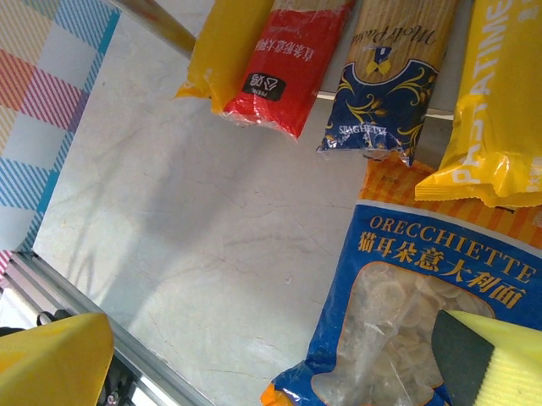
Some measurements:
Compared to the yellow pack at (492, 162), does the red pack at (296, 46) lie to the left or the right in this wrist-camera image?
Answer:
left
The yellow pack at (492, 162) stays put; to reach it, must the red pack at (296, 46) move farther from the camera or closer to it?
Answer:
closer
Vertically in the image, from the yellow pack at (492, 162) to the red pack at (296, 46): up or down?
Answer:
up
